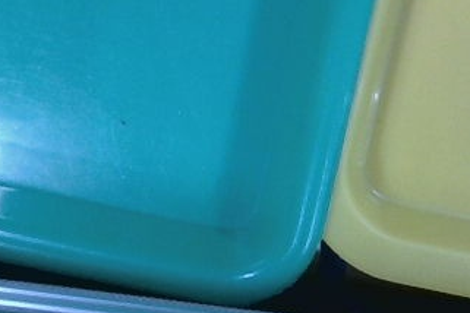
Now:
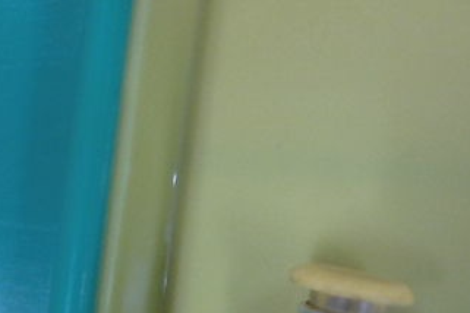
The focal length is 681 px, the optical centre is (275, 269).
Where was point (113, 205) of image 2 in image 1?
out of view
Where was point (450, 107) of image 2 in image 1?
out of view
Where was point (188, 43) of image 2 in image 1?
out of view
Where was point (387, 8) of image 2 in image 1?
out of view
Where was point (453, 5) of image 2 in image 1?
out of view
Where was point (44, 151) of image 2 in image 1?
out of view
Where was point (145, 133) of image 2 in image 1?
out of view
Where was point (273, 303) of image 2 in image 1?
out of view
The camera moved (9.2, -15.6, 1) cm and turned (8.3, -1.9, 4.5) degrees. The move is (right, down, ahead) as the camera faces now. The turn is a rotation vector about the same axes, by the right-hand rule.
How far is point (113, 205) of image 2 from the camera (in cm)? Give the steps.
In image 1: out of view, so can't triangulate
Depth by eye ~ 19.3 cm
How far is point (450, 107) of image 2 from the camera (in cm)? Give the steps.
In image 1: out of view, so can't triangulate
Depth by eye ~ 22.3 cm
